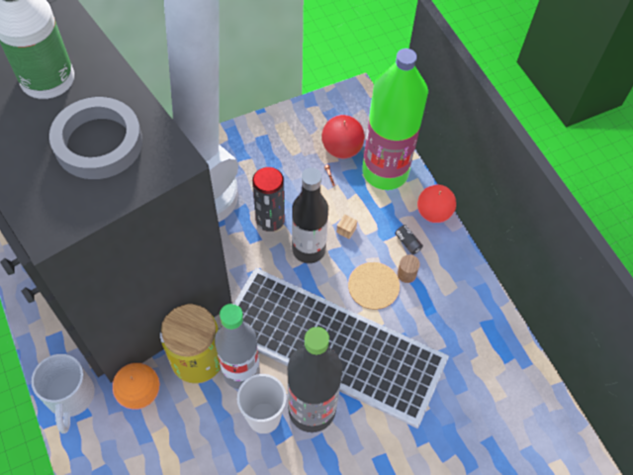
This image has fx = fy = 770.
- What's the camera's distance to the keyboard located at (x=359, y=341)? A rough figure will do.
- 4 feet
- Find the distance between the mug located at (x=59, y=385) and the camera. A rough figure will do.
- 4 feet
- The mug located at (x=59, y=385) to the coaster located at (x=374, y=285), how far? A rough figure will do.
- 2 feet
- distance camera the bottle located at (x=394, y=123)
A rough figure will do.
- 4 feet
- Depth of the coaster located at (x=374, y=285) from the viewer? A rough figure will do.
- 4 feet
